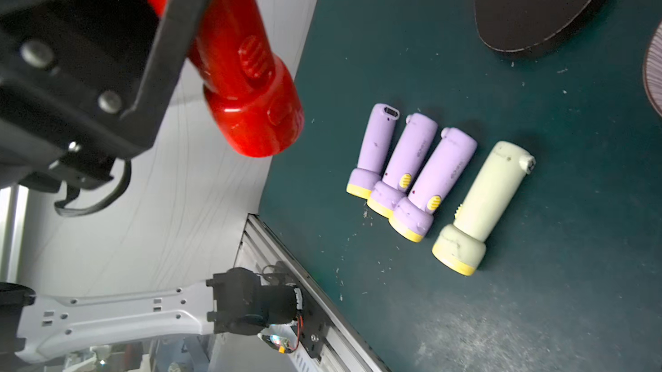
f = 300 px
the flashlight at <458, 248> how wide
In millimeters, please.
Approximately 35 millimeters.
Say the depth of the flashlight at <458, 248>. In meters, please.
The flashlight at <458, 248> sits about 0.285 meters away.
